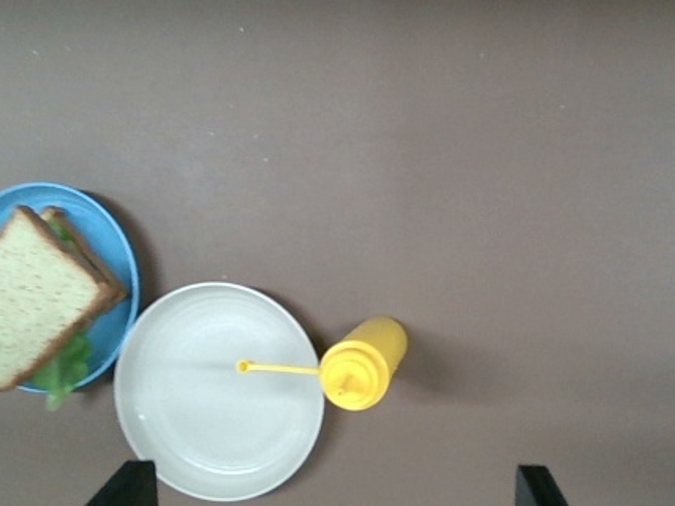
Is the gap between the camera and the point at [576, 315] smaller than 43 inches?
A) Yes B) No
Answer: A) Yes
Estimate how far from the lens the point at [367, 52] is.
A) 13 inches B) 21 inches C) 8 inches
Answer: B) 21 inches
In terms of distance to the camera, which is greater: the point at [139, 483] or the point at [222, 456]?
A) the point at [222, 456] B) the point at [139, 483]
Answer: A) the point at [222, 456]
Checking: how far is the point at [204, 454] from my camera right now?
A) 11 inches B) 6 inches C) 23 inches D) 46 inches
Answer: C) 23 inches
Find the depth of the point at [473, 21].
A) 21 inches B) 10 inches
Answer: A) 21 inches
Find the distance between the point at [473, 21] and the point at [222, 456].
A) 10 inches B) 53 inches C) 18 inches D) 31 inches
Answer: C) 18 inches
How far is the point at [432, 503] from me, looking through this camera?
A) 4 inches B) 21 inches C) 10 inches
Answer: B) 21 inches
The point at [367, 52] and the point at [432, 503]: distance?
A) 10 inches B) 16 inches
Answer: B) 16 inches
